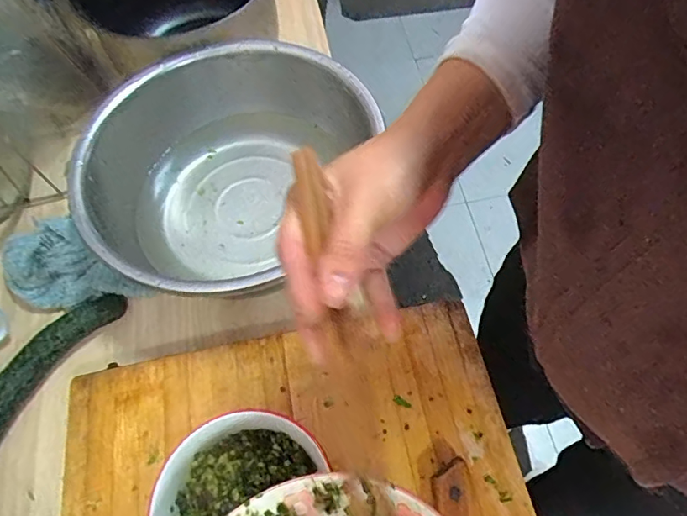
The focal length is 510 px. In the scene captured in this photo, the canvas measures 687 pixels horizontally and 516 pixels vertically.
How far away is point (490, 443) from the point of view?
1.339 feet

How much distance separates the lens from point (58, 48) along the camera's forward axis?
1.898 feet

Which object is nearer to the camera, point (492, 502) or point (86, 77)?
point (492, 502)

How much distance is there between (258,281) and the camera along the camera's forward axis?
0.395 m

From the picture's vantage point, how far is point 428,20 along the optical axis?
1.736m

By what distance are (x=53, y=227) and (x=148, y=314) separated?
0.129 m

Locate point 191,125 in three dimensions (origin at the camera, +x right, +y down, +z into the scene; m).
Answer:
(-0.172, -0.149, 0.570)

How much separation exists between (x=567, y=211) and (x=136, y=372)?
402mm

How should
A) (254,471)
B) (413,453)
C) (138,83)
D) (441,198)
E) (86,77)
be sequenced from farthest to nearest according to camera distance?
(86,77), (138,83), (413,453), (254,471), (441,198)

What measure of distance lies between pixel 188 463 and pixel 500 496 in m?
0.236

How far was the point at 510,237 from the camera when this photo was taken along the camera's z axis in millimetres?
503

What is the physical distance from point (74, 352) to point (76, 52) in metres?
0.354

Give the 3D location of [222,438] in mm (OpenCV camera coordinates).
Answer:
(-91, 135, 381)

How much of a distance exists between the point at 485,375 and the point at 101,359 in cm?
35.4

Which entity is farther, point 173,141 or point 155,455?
point 173,141

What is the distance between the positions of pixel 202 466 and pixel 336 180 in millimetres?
247

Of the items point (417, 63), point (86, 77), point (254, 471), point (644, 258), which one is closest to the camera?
point (644, 258)

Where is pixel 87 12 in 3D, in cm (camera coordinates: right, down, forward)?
(-31.6, -30.3, 62.5)

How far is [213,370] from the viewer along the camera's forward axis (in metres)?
0.451

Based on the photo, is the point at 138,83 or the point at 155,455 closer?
the point at 155,455

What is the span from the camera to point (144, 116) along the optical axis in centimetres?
54.2

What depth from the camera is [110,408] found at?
44.1cm

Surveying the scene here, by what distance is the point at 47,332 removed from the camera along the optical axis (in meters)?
0.463
